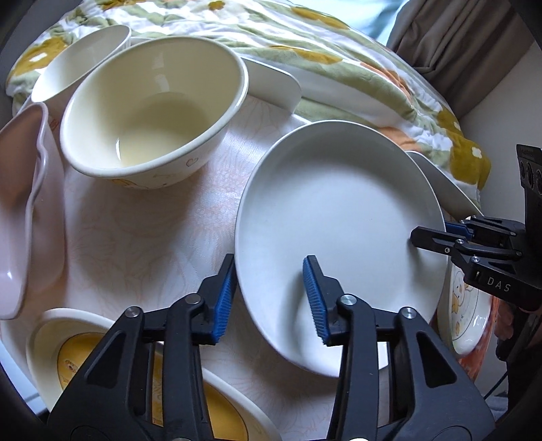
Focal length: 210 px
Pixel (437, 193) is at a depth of 18.2cm.
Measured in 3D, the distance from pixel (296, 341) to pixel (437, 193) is 21.4cm.
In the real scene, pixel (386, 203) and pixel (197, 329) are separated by 16.4cm, point to point.
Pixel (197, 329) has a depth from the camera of 6.6cm.
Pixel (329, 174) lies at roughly 15.1cm from the camera.
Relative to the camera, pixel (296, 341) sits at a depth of 10.1cm.
